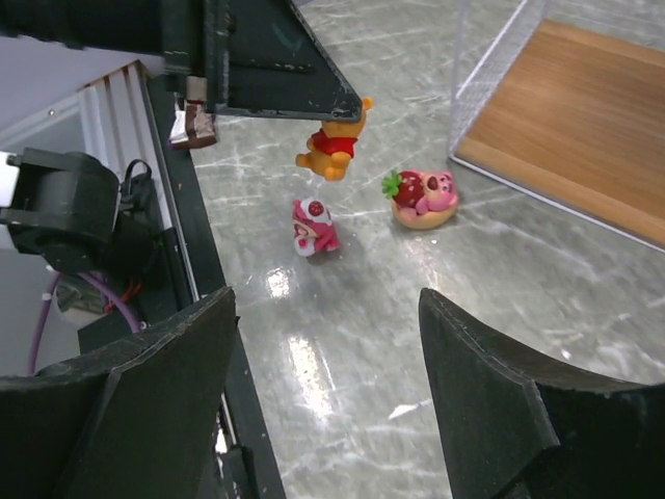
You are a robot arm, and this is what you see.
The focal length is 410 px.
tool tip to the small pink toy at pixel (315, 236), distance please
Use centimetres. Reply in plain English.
The gap between the jaw tips and the small pink toy at pixel (315, 236) is about 22.8 centimetres.
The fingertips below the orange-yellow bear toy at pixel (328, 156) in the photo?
Yes.
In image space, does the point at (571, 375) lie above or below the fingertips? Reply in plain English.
In the 2D image, the point at (571, 375) is below the fingertips.
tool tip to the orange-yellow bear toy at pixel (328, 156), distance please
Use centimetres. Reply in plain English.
The gap between the jaw tips and the orange-yellow bear toy at pixel (328, 156) is about 11.3 centimetres.
